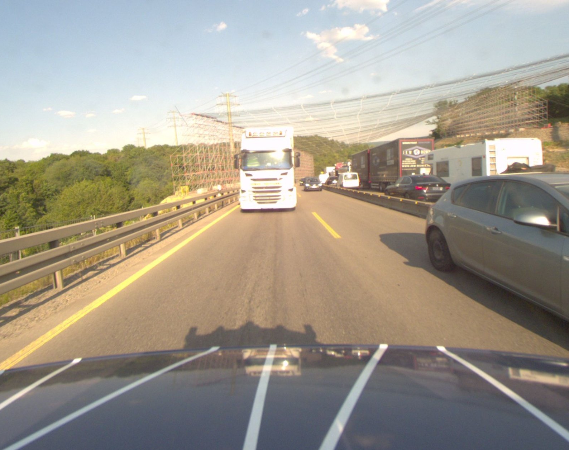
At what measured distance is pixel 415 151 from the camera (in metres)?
23.0

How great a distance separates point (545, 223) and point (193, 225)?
9.91 m

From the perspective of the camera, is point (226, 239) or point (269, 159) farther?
point (269, 159)

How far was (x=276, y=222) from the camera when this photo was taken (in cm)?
1205

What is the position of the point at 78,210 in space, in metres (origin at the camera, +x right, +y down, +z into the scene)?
(-32.86, -2.35, 50.99)

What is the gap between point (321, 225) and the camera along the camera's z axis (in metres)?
10.9

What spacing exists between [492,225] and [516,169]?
1128cm

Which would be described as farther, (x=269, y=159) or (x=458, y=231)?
(x=269, y=159)

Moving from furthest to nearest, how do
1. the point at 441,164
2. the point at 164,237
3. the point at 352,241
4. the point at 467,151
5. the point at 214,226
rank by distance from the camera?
the point at 441,164, the point at 467,151, the point at 214,226, the point at 164,237, the point at 352,241

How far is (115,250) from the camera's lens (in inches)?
233

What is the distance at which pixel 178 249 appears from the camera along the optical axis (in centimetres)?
793

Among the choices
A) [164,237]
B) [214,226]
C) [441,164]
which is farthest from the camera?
[441,164]

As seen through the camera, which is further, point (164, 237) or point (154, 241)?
point (164, 237)

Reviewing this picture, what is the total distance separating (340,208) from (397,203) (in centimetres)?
325

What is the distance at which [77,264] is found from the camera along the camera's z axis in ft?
16.0

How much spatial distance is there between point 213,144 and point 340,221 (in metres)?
64.0

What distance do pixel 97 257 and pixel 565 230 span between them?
6368 millimetres

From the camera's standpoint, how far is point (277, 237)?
9.02 meters

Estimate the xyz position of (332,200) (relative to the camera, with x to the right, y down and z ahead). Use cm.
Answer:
(302, -161, 2094)

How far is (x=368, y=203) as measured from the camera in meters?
17.9

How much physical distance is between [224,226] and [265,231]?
220 centimetres

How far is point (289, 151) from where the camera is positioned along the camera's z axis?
1472cm

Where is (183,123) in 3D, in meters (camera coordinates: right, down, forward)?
(-20.31, -20.39, 62.80)
